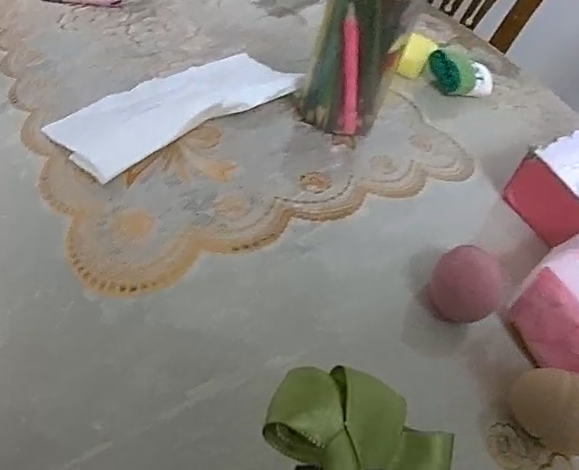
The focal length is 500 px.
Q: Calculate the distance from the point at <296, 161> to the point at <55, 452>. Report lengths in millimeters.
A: Approximately 227 mm.
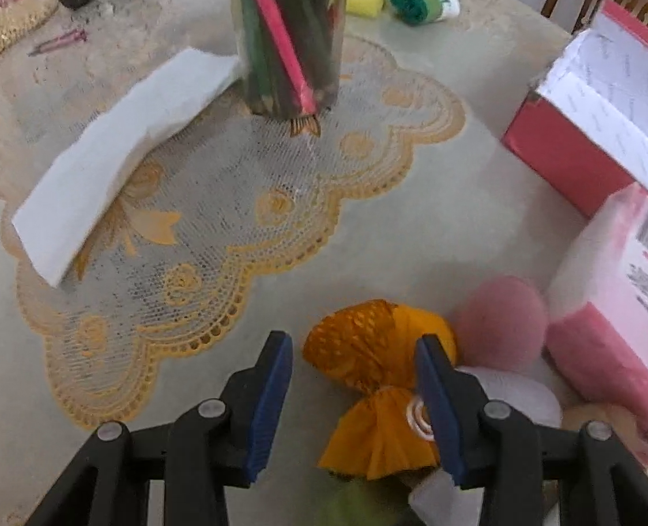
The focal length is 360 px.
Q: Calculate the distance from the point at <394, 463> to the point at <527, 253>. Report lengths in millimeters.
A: Approximately 130 mm.
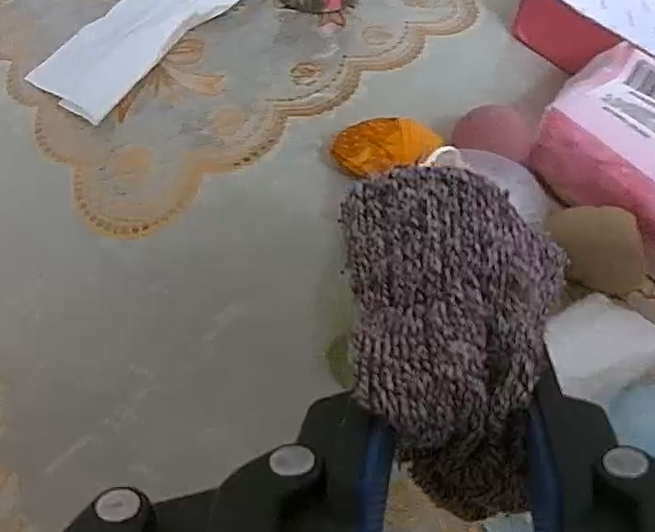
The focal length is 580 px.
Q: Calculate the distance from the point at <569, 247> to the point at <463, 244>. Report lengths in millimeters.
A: Approximately 164 mm.
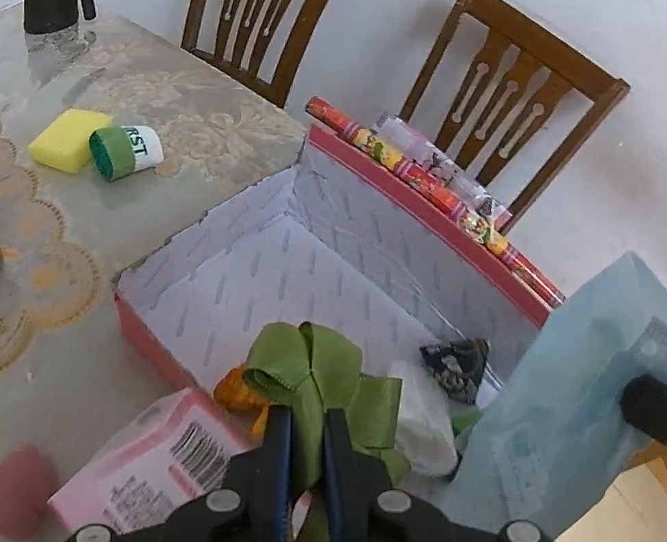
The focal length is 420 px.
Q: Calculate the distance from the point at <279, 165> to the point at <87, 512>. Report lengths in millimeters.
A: Approximately 329 mm.
